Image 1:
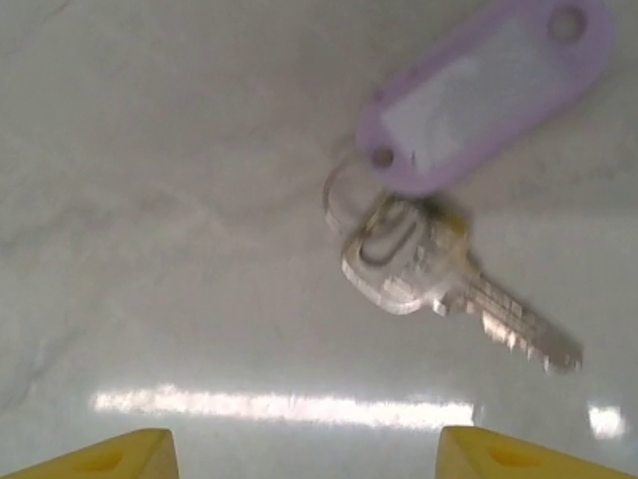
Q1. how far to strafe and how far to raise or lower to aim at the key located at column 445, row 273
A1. 2.9 cm to the right and 0.7 cm up in the gripper's frame.

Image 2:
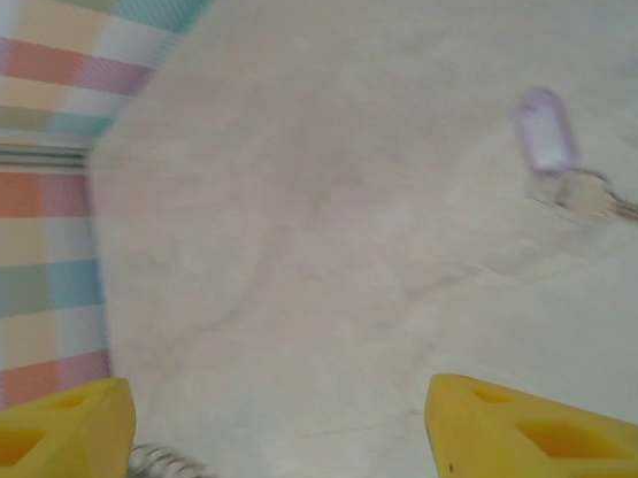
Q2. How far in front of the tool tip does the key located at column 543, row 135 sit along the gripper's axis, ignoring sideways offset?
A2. 16.8 cm.

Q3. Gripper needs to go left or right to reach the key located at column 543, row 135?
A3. Right for the key located at column 543, row 135.

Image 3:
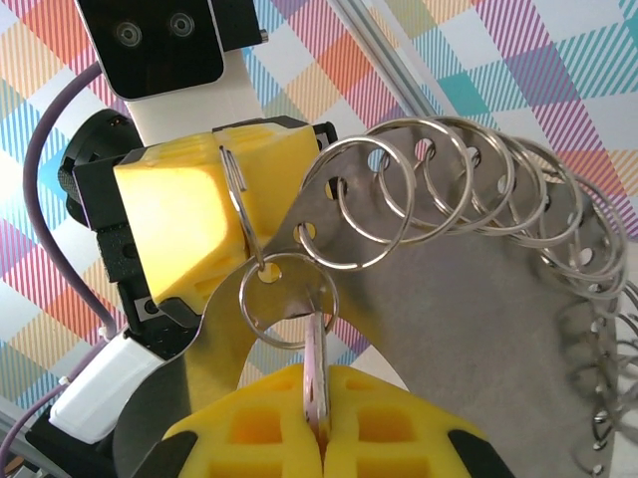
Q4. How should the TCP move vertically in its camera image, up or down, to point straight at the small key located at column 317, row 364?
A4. Up in the wrist-cam view.

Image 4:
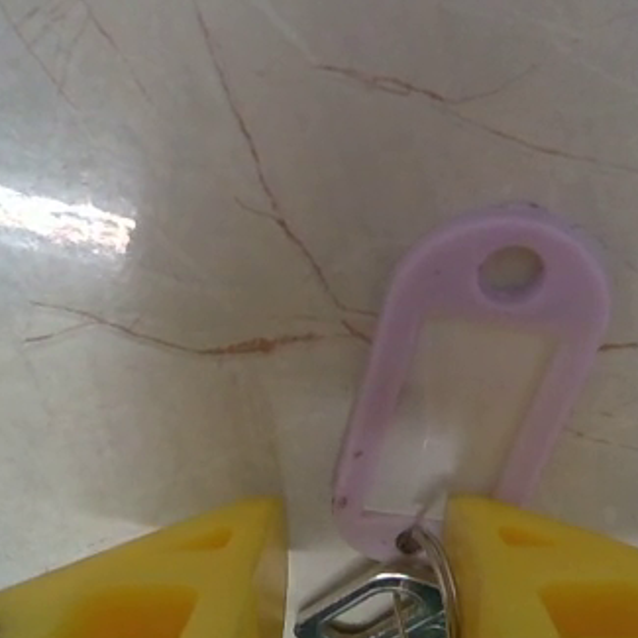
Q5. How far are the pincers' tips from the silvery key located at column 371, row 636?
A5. Around 2.0 cm, I'd say.

